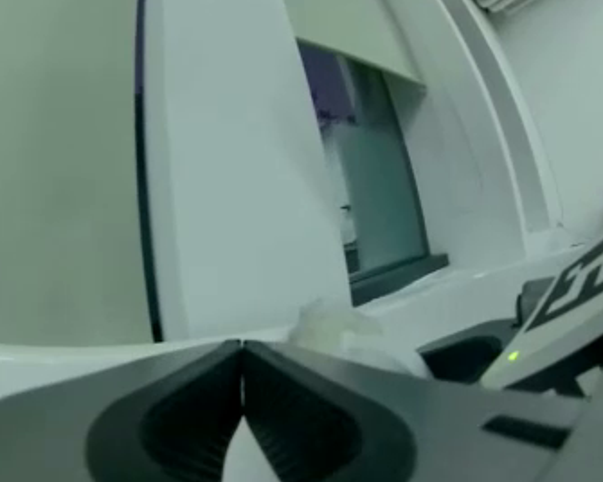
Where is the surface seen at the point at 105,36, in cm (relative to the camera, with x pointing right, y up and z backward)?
(-36.9, 39.4, -34.8)

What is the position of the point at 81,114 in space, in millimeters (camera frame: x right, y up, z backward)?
(-367, 210, -334)

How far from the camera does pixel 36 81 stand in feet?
0.912

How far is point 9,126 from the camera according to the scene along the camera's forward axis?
0.255 meters

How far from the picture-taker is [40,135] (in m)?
0.291

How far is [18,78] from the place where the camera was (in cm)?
25.5

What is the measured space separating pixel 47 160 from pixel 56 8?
0.348 metres

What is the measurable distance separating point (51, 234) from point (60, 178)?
9.1cm

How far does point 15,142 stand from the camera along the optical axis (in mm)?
263

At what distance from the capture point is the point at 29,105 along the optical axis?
0.899ft

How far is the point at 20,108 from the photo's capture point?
0.866ft

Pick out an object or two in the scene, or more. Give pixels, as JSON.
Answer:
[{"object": "fluffy scrubber", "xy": [346, 328]}]

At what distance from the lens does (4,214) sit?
25.4cm
